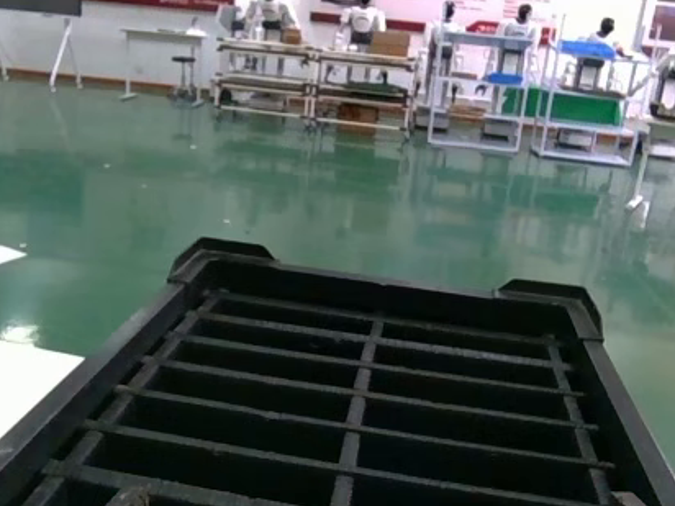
(1) What's the depth of the surface at (90, 431) in this frame?
Solution: From where the picture was taken, the surface at (90, 431) is about 0.36m away.
(2) Is the surface at (336, 194) more in the foreground than the surface at (611, 194)?
Solution: Yep.
(3) From where the camera stands, is the surface at (318, 58) or the surface at (649, 349) closer?
Solution: Of the surface at (318, 58) and the surface at (649, 349), nearest the camera position is the surface at (649, 349).
(4) From the viewpoint of this shot, is the surface at (392, 117) under 13m away?
Solution: Yep.
